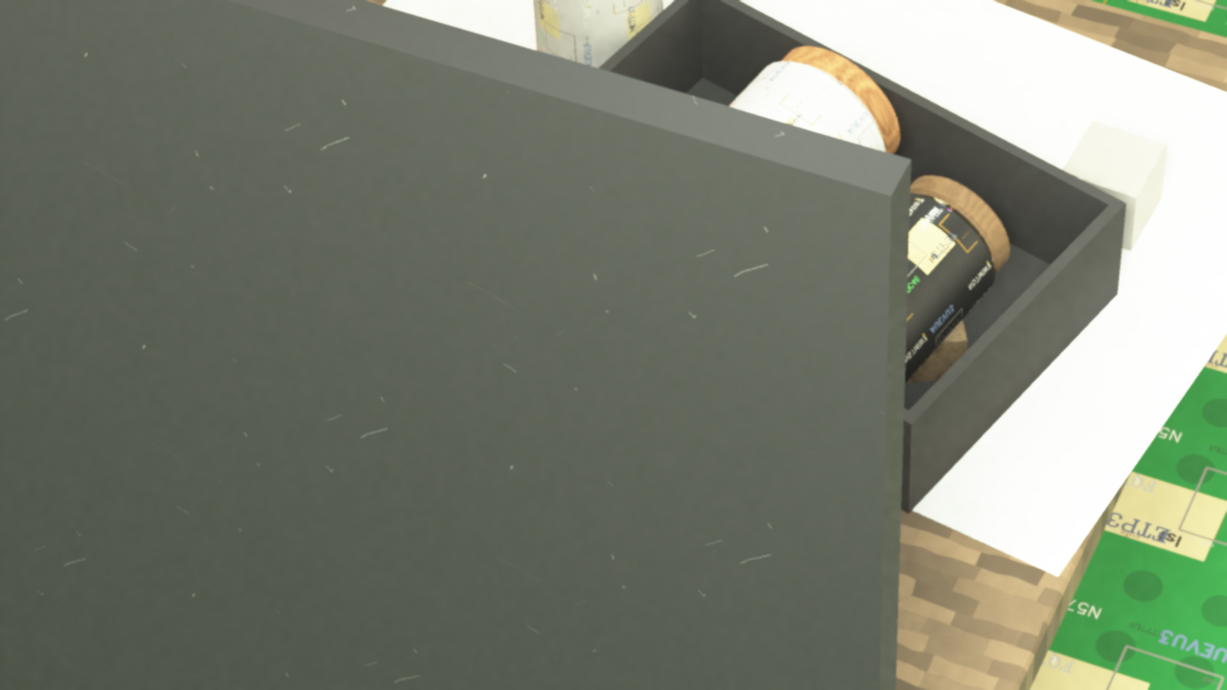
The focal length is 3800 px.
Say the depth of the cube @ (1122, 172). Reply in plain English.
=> The distance from the camera to the cube @ (1122, 172) is 7.1 feet.
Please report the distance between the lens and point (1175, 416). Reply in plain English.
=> From the lens, point (1175, 416) is about 9.5 feet away.
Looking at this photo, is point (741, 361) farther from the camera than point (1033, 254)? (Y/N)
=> N
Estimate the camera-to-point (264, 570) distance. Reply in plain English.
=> The distance from the camera to point (264, 570) is 5.8 feet.
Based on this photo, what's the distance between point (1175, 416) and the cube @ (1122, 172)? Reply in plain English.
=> The estimated distance from the cube @ (1122, 172) to point (1175, 416) is 2.5 feet.
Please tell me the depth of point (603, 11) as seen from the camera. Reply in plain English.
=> Point (603, 11) is at a depth of 7.2 feet.
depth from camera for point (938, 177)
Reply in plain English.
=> Relative to the camera, point (938, 177) sits at a depth of 6.8 feet.
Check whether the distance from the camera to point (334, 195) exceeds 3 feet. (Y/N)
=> Y
